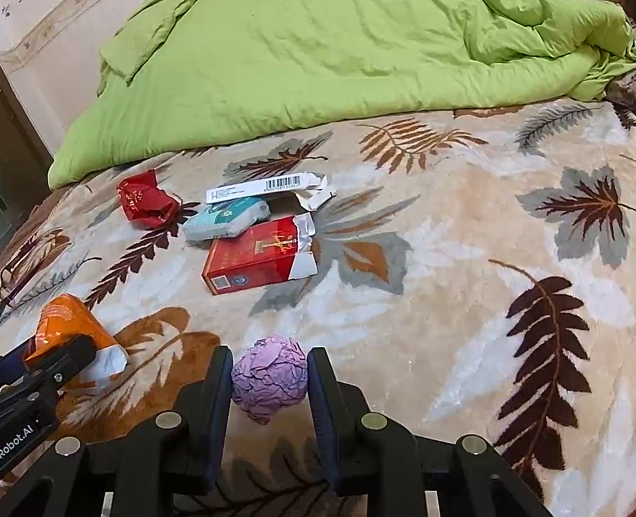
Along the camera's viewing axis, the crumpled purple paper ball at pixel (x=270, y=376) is 109 mm out.
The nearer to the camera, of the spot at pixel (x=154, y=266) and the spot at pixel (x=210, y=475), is the spot at pixel (x=210, y=475).
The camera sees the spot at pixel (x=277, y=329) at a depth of 214 mm.
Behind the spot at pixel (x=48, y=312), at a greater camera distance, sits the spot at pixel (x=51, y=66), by 579 mm.
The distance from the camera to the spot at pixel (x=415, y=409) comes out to 152 mm.
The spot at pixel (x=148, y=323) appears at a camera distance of 246 mm.
